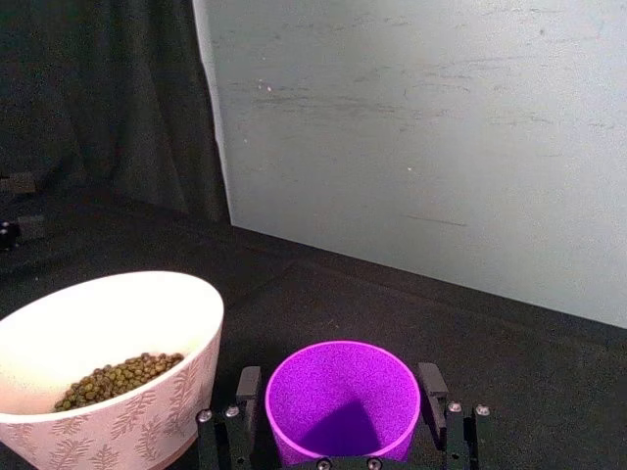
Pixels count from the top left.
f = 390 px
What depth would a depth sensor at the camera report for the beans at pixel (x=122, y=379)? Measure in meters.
The camera is 0.259 meters from the beans at pixel (x=122, y=379).
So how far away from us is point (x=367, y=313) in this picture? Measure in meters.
The camera is 0.356 meters from point (x=367, y=313).
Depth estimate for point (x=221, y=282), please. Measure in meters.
It's 0.419 meters away.
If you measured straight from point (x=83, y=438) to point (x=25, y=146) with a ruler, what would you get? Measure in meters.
0.744 meters or so.
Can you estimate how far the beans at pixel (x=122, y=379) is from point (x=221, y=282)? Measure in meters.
roughly 0.170 meters
